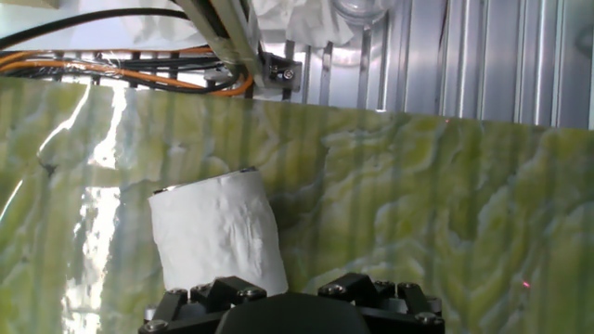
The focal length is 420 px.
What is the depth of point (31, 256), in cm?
43.2
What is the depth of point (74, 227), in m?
0.433
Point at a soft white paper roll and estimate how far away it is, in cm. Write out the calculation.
Location: (215, 231)
Edge pixels: (159, 252), (277, 229)
Apparent span = √((277 − 159)² + (252 − 229)²) = 120 px
Actual span ≈ 9.5 cm
Depth = focal length × actual span ÷ apparent span = 420 × 9.5 ÷ 120 = 33.2 cm
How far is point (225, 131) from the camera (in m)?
0.437
